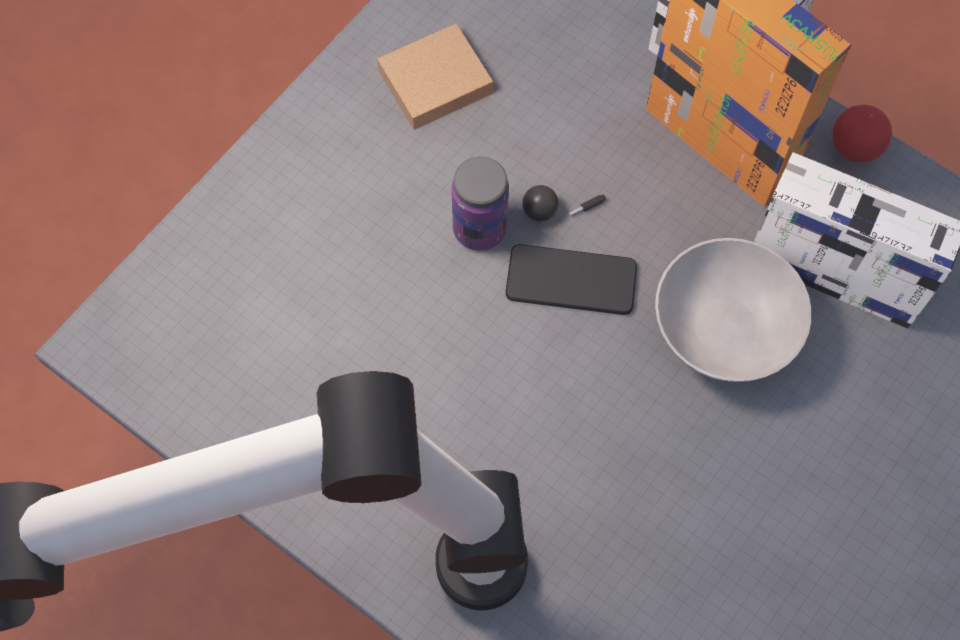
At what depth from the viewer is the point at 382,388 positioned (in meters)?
1.041

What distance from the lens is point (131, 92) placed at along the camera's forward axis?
2671 mm

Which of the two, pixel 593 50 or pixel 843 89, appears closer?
pixel 593 50

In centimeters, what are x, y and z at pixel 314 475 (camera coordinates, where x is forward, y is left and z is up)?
(104.9, 12.4, -11.7)

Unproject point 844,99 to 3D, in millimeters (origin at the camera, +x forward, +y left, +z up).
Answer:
(2674, -698, 422)

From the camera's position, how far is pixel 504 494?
1304 mm

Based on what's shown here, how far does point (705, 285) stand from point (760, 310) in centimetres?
6.9

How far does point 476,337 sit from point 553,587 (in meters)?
0.298

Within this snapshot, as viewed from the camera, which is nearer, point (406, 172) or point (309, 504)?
point (309, 504)

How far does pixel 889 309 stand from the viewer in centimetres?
158.0

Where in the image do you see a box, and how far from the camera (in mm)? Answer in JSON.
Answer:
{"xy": [859, 240], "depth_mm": 1484}

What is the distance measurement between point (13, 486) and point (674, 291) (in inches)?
30.37

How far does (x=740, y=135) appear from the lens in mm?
1588

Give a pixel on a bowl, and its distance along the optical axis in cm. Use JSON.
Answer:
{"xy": [733, 309], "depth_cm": 160.4}

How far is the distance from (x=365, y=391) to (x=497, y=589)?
1.571 ft

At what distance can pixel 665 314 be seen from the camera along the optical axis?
61.95 inches

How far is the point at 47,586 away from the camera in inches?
44.94

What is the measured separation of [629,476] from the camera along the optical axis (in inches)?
60.24

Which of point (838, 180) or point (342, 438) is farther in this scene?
point (838, 180)
